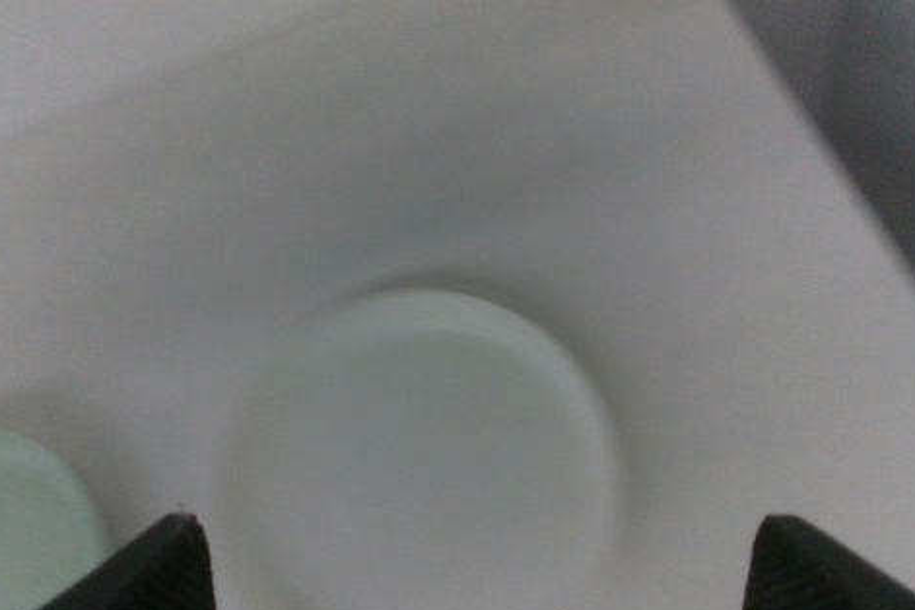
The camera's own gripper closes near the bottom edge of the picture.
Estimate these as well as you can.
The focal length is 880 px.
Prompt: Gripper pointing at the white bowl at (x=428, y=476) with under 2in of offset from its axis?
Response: No.

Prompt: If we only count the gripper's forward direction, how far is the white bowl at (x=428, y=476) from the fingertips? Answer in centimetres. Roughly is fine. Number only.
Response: 26

